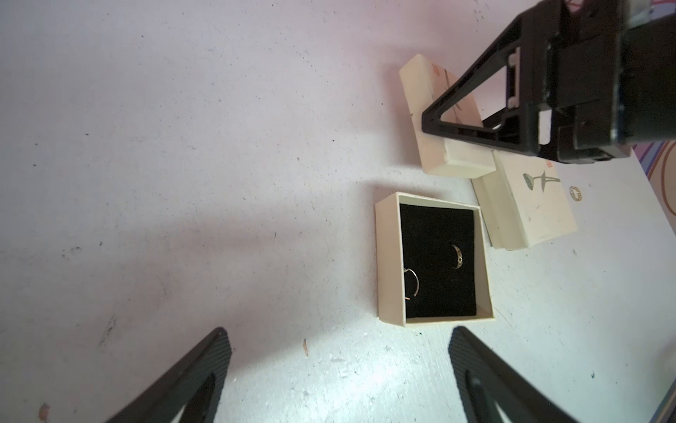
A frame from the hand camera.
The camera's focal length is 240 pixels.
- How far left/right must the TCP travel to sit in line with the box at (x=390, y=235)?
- Approximately 39 millimetres right.
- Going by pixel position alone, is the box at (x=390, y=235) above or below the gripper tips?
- The box at (x=390, y=235) appears above the gripper tips in the picture.
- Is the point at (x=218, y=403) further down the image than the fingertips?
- Yes.
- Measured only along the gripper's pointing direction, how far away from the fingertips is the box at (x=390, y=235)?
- About 87 millimetres, forward only.
